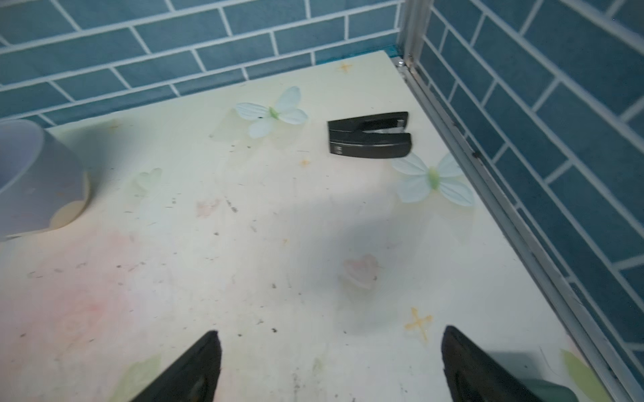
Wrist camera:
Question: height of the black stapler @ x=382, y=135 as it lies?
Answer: 28 millimeters.

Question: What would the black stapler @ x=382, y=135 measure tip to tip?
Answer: 96 millimeters.

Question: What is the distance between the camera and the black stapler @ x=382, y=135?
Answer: 274 millimeters.

